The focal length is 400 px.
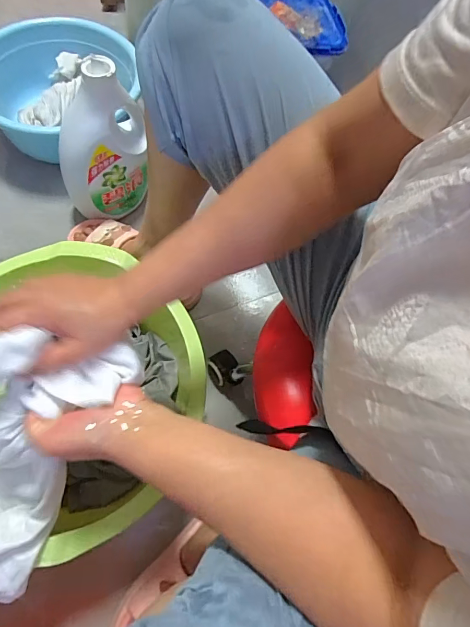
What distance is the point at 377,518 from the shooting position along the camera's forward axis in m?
0.275

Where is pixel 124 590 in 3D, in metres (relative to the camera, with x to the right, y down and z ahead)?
(-0.162, 0.385, 0.578)

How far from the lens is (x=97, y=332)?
340 mm

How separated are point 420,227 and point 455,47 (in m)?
0.098

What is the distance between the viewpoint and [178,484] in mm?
307

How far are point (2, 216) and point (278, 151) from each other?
2.188ft

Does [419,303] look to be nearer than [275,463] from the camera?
Yes

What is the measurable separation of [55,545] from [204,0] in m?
0.558

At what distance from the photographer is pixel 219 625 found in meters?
0.250

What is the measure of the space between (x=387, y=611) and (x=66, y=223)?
2.434 feet

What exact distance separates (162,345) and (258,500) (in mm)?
355

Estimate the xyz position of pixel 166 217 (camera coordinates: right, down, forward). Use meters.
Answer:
(-0.116, -0.160, 0.625)

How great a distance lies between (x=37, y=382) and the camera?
0.339 meters

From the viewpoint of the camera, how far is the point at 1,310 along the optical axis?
323mm

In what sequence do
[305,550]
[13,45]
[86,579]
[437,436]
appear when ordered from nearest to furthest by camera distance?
1. [437,436]
2. [305,550]
3. [86,579]
4. [13,45]

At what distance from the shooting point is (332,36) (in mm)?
825

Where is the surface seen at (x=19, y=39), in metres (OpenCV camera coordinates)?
(-0.460, -0.586, 0.731)

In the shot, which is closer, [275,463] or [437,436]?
[437,436]

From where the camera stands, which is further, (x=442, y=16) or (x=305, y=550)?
(x=305, y=550)

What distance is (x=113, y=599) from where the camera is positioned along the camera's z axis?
574 mm

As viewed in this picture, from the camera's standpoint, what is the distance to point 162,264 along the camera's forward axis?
0.338 m

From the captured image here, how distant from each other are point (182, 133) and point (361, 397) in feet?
1.013

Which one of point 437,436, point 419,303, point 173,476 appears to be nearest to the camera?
point 437,436
